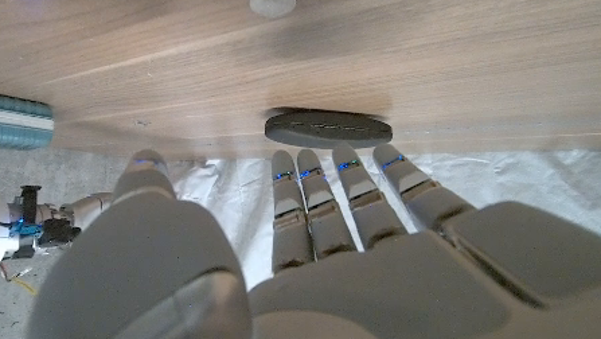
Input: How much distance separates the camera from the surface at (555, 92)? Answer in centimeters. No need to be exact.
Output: Maybe 31 centimeters.
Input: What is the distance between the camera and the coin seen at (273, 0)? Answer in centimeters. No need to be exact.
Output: Around 15 centimeters.
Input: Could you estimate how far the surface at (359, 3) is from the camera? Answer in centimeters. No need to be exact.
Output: 16 centimeters, roughly.
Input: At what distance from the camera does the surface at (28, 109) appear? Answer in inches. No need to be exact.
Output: It's roughly 12 inches from the lens.
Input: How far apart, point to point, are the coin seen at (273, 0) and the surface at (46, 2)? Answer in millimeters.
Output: Close to 119 millimeters.
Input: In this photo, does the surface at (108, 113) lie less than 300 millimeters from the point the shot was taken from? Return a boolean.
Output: false
